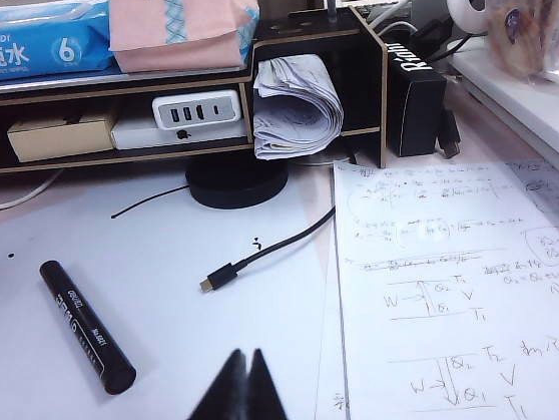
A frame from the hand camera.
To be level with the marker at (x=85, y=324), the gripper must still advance 13.1 cm.
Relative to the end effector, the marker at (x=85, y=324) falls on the left.
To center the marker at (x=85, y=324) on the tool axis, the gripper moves 12.3 cm to the left and 14.5 cm down.
